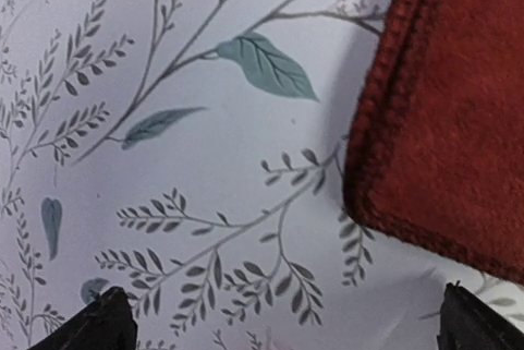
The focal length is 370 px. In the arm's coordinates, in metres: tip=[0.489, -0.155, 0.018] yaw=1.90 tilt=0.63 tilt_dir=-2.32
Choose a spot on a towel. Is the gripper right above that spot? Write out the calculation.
Towel: pixel (492, 151)
Going straight down, the gripper lands at: (304, 293)
Offset right in the picture: about 0.054 m
Offset up in the picture: about 0.044 m
Picture right, in the arm's axes = (cos(yaw), sin(yaw)) = (cos(1.90), sin(1.90)) = (-0.323, 0.946)
Picture up, in the arm's axes = (-sin(yaw), cos(yaw)) = (-0.946, -0.323)
Move = offset right * picture right + offset up * picture up = 0.054 * (-0.323, 0.946) + 0.044 * (-0.946, -0.323) = (-0.059, 0.037) m
Goal = tip + move = (0.489, -0.155) + (-0.059, 0.037) = (0.430, -0.118) m
Distance to move = sqrt((-0.059)^2 + 0.037^2) = 0.070 m
Lined up (within 0.02 m)? 0.070 >= 0.02, so no
